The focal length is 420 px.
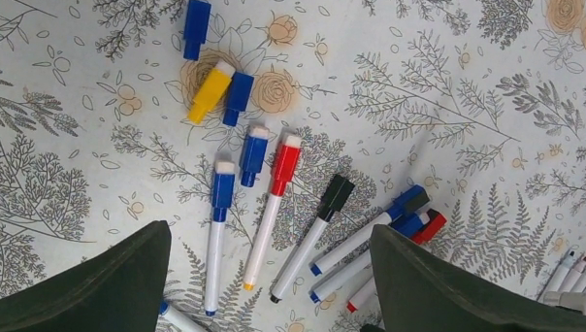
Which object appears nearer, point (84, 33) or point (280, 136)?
point (84, 33)

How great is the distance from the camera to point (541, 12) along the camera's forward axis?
1.097 feet

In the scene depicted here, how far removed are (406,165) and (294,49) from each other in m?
0.125

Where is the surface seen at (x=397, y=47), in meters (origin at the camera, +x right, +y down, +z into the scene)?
(0.073, -0.083, 0.299)

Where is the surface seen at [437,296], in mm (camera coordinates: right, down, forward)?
(31, 28, 89)

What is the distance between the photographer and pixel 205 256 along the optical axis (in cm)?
28.5

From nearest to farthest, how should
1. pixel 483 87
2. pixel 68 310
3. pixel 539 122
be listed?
1. pixel 68 310
2. pixel 483 87
3. pixel 539 122

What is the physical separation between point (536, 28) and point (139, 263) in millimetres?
351

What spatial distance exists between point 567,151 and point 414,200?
169 mm

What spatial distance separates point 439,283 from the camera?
0.299 feet

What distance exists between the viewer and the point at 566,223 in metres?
0.400

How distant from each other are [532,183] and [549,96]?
7.6 cm

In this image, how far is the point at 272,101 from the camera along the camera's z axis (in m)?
0.277

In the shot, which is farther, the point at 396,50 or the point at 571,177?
the point at 571,177

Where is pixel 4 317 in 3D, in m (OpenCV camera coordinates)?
(-0.047, 0.025, 0.065)

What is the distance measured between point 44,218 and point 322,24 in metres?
0.213

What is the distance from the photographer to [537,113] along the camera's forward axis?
35.6 cm

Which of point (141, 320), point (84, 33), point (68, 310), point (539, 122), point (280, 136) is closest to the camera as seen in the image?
point (68, 310)

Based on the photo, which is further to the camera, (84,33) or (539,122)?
(539,122)

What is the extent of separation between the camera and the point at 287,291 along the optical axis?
30.5 centimetres

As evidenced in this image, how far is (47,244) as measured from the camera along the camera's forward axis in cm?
24.8

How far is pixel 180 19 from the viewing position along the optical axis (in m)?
0.247
